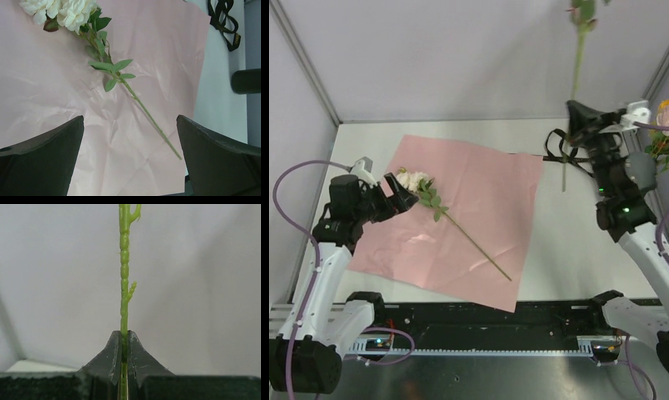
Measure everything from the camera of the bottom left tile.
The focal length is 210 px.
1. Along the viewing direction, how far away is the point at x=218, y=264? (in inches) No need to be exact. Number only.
20
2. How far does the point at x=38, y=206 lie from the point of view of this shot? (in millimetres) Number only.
592
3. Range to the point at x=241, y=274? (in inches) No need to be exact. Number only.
19
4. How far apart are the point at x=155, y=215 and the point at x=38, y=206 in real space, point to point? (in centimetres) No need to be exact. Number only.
33
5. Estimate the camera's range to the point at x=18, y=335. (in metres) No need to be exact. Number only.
0.86
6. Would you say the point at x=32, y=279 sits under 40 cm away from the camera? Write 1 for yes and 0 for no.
0
